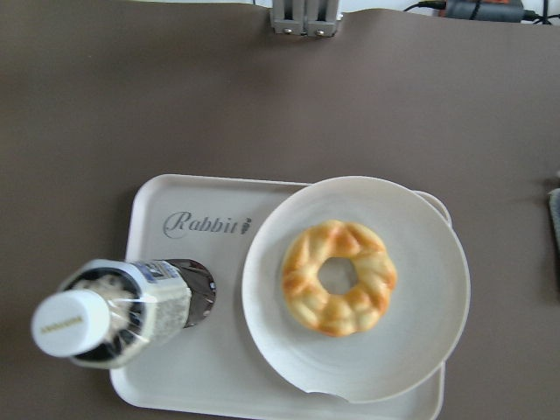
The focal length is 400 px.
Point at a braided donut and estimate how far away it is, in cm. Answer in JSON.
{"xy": [337, 315], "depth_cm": 35.2}
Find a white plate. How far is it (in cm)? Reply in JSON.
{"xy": [368, 367], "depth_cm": 36.9}
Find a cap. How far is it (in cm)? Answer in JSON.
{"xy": [71, 323], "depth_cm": 21.1}
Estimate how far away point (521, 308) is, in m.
0.38
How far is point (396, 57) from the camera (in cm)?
41.3
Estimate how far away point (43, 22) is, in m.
0.44
